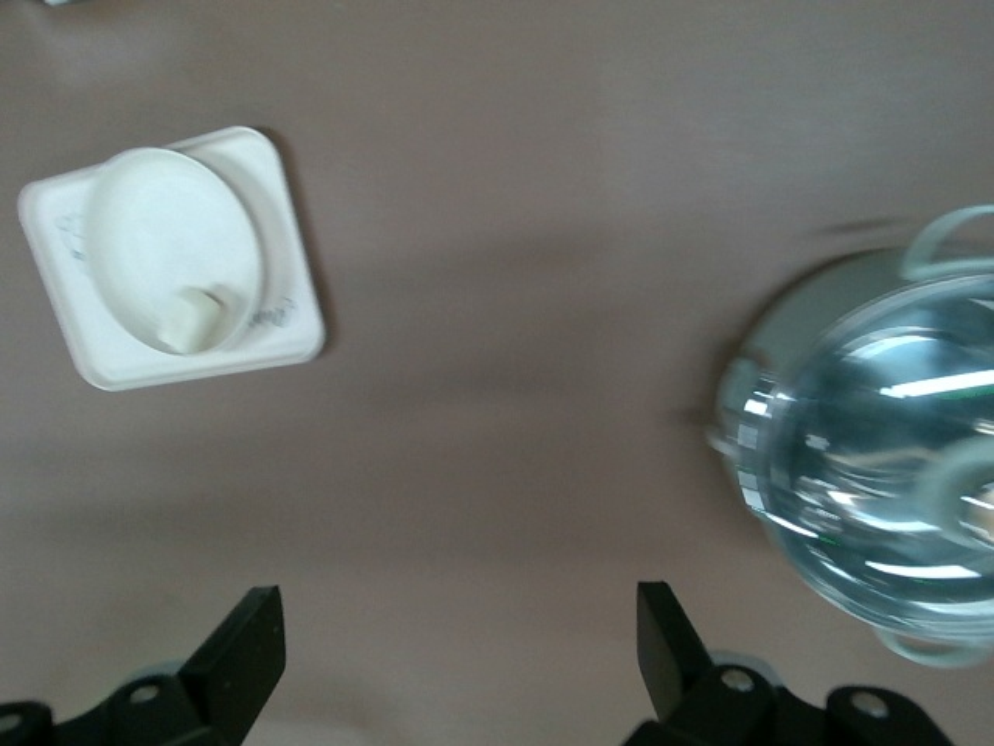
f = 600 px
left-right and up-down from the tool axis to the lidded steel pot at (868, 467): 0.294 m to the right; 0.044 m down
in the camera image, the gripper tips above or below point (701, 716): above
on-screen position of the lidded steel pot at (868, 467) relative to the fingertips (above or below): above
